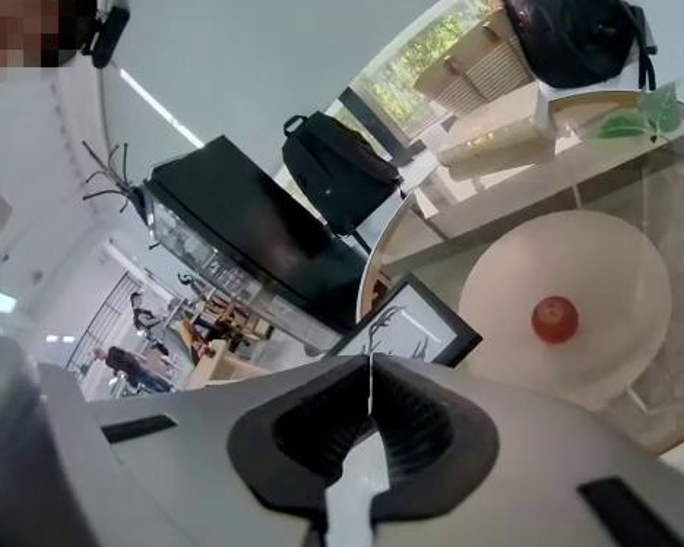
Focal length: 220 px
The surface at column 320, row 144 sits 818 mm from the camera.
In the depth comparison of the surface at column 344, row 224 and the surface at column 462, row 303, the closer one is the surface at column 462, row 303.
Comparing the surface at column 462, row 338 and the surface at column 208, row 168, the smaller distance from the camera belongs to the surface at column 462, row 338.
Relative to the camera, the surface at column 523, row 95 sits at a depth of 262 mm.
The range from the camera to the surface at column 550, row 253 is 367 mm.
